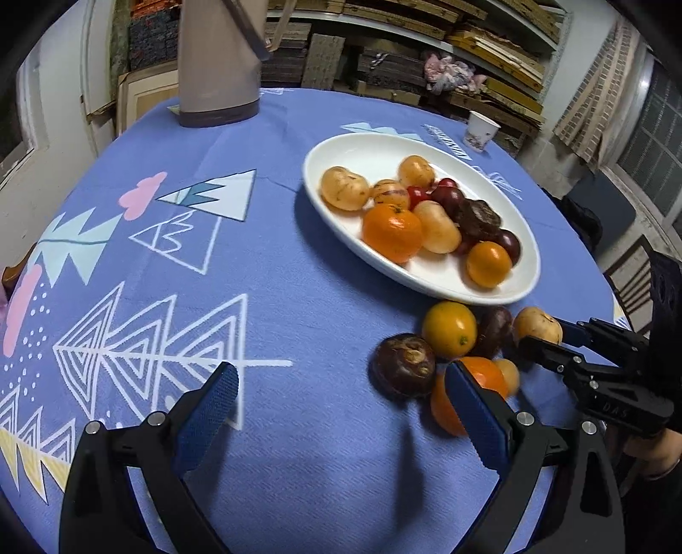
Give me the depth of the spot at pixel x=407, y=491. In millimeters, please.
112 mm.
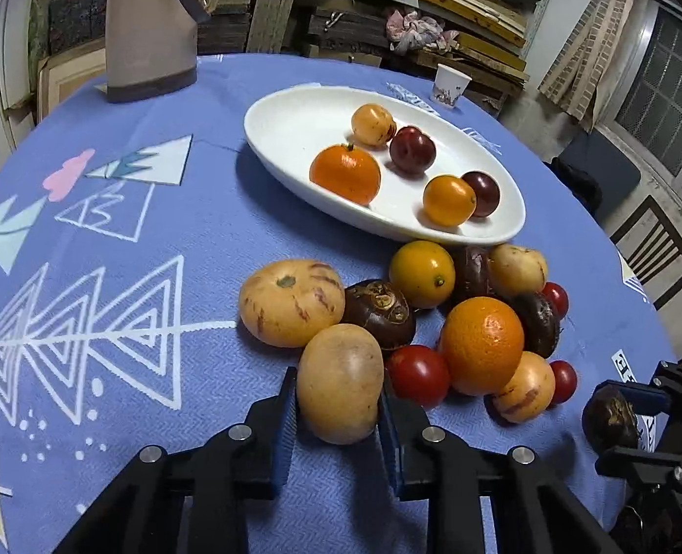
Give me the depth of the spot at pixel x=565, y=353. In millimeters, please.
175 mm.
